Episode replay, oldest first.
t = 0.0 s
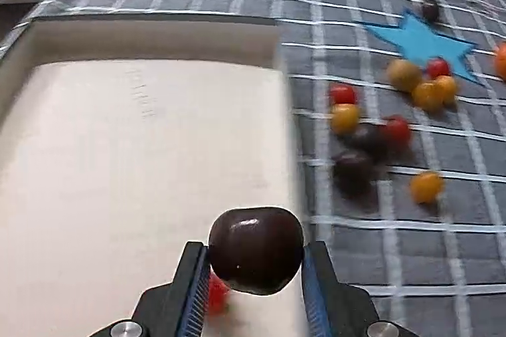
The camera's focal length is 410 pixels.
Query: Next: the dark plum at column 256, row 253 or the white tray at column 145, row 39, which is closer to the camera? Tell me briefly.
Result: The dark plum, by the look of it.
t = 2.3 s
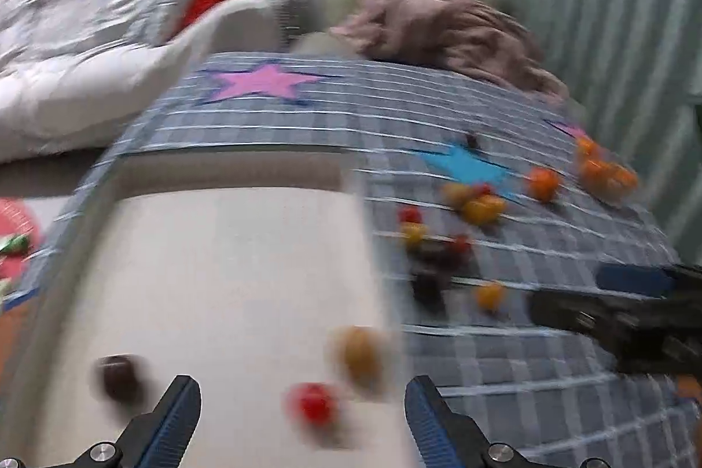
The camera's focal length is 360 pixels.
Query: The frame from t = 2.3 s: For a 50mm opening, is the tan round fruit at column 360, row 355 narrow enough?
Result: Yes.
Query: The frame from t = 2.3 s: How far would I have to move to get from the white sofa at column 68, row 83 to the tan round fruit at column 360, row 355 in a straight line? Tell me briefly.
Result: About 1310mm, straight-line.
